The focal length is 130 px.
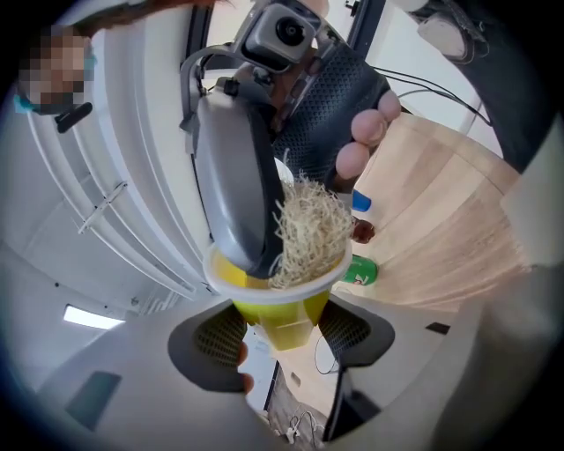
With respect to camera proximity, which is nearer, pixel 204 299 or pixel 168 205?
pixel 168 205

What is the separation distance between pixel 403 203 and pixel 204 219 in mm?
1623

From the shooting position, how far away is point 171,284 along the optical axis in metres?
1.302

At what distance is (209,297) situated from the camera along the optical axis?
2.630 meters

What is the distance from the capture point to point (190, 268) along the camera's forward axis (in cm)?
178.1

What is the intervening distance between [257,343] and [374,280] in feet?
8.250

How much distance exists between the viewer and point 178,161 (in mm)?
748

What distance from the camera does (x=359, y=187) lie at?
1.443ft

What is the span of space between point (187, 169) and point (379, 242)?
1.235m

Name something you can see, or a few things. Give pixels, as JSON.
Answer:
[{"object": "cup", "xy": [277, 303]}, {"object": "scrubber", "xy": [311, 232]}]

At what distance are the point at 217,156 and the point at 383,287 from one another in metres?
0.326

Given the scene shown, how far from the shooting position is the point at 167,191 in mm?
780

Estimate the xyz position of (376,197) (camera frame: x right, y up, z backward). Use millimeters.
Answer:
(269, 83, -328)

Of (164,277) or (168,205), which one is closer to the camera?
(168,205)

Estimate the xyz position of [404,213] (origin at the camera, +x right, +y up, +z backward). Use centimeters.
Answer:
(25.6, 2.8, -21.8)

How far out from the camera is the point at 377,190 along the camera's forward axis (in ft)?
1.086

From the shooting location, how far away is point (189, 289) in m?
1.872

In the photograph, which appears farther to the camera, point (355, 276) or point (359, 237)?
point (359, 237)
